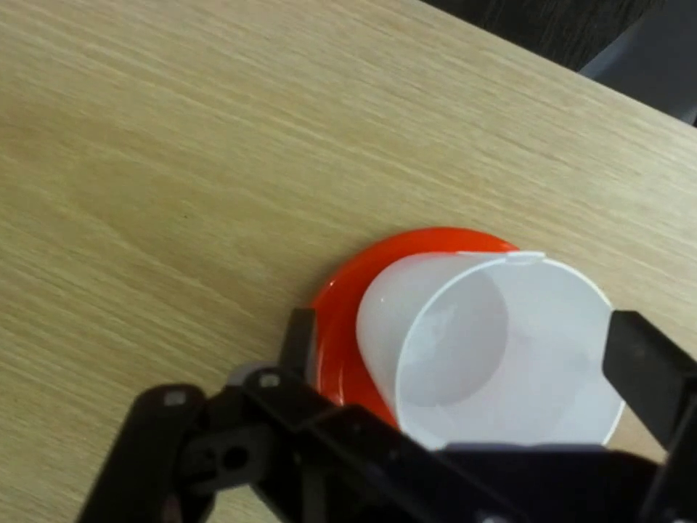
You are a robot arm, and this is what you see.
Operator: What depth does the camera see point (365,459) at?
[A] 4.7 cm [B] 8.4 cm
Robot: B
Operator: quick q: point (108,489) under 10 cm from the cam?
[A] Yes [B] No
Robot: A
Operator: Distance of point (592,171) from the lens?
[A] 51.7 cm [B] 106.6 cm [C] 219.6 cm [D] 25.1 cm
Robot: D
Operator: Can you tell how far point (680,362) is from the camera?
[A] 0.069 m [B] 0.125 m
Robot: B
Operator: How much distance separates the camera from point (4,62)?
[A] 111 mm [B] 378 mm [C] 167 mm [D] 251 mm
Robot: D
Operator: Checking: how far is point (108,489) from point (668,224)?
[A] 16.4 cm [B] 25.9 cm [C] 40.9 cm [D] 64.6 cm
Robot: B
